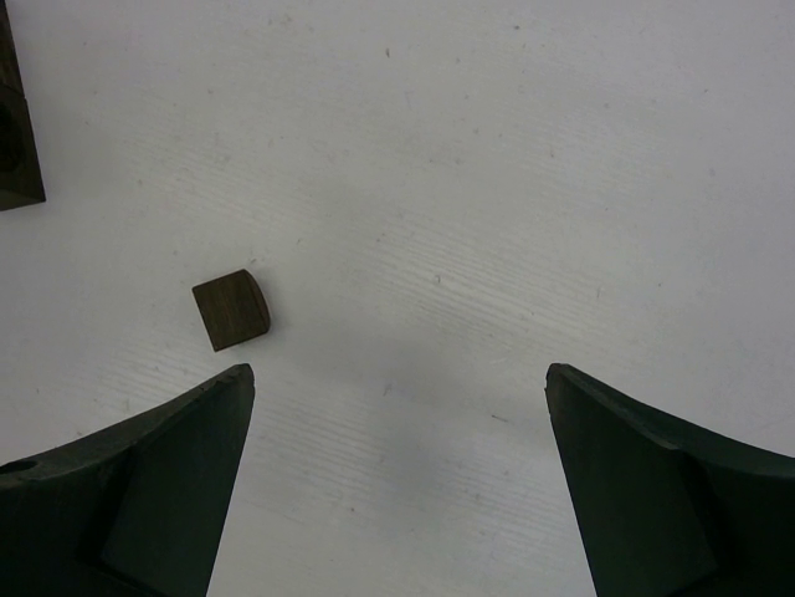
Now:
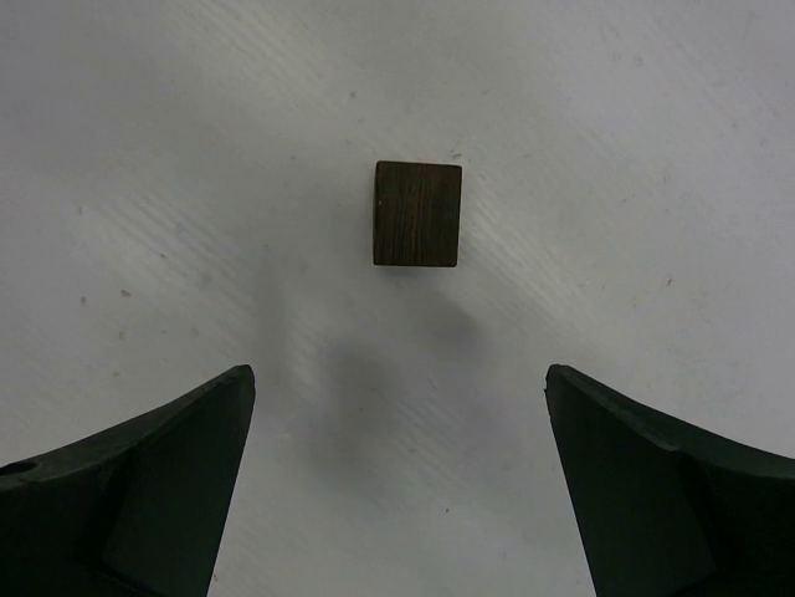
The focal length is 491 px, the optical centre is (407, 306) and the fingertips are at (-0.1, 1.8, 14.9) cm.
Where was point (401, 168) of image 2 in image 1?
[208, 286]
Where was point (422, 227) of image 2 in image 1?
[234, 316]
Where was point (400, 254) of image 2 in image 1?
[227, 338]
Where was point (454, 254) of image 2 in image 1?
[263, 325]
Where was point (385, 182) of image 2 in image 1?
[201, 298]
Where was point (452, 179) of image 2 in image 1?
[241, 280]
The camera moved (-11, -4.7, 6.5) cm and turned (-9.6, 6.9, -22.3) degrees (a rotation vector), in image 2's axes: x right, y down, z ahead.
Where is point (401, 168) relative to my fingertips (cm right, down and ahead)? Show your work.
Match in image 1: (208, 286)
Lens distortion: small
Corrected for the turn = (208, 286) rotated by (9.6, -6.9, 22.3) degrees = (170, 106)
Disparity in x = 170 − 401 = -231 px
Pixels from centre = 170 − 407 = -237 px
Depth = (focal length × move right − pixels from centre × move ahead) ÷ disparity = (491 × (-11) − (-237) × 6.5) ÷ (-231) = (-5401 − (-1540.5)) ÷ (-231) = -3860.5 ÷ (-231) = 16.7 cm
Right of the camera = (x − centre x) × depth ÷ focal length = (401 − 407) × 16.7 ÷ 491 = -0.2 cm
Down from the camera = (y − centre y) × depth ÷ focal length = (168 − 306) × 16.7 ÷ 491 = -4.7 cm
From the fingertips = (right, down, depth) − fingertips = (-0.2, -4.7, 16.7) − (-0.1, 1.8, 14.9) = (-0.1, -6.5, 1.8) cm
Between the fingers? no
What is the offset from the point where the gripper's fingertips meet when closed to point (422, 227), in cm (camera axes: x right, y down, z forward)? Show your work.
Match in image 1: (234, 316)
Lens distortion: small
Corrected for the turn = (234, 316) rotated by (9.6, -6.9, 22.3) degrees = (187, 150)
Disparity in x = 187 − 422 = -235 px
Pixels from centre = 187 − 407 = -220 px
Depth = (focal length × move right − pixels from centre × move ahead) ÷ disparity = (491 × (-11) − (-220) × 6.5) ÷ (-235) = (-5401 − (-1430)) ÷ (-235) = -3971 ÷ (-235) = 16.9 cm
Right of the camera = (x − centre x) × depth ÷ focal length = (422 − 407) × 16.9 ÷ 491 = 0.5 cm
Down from the camera = (y − centre y) × depth ÷ focal length = (227 − 306) × 16.9 ÷ 491 = -2.7 cm
From the fingertips = (right, down, depth) − fingertips = (0.5, -2.7, 16.9) − (-0.1, 1.8, 14.9) = (0.6, -4.5, 2.0) cm
Between the fingers? no
